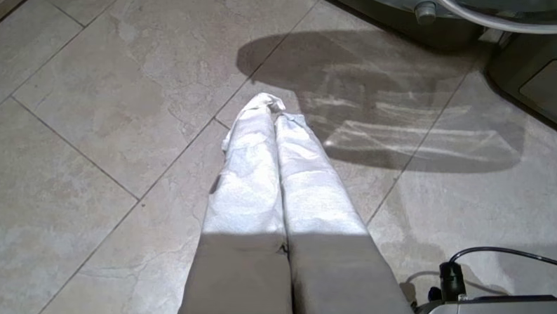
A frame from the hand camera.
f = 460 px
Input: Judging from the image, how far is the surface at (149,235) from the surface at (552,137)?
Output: 30.6 inches
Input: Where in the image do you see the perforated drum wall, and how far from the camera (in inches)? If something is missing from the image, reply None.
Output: None
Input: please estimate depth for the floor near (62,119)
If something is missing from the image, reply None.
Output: 32.4 inches
